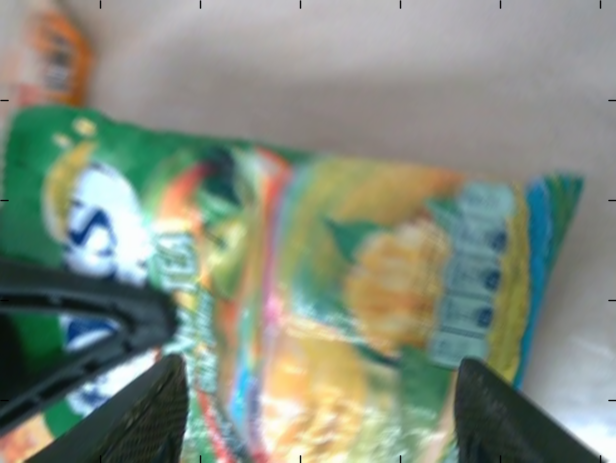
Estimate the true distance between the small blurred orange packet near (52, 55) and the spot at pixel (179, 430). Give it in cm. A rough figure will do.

23 cm

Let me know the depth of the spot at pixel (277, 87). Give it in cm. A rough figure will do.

18 cm

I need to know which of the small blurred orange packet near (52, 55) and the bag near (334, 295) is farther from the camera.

The small blurred orange packet

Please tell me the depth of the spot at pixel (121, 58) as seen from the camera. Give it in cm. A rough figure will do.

25 cm

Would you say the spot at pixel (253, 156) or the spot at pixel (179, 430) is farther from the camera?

The spot at pixel (253, 156)

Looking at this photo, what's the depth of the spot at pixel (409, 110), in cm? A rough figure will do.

15 cm

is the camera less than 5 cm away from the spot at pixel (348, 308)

No

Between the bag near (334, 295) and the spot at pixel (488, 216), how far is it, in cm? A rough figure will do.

4 cm

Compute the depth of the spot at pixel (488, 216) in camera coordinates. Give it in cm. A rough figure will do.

11 cm

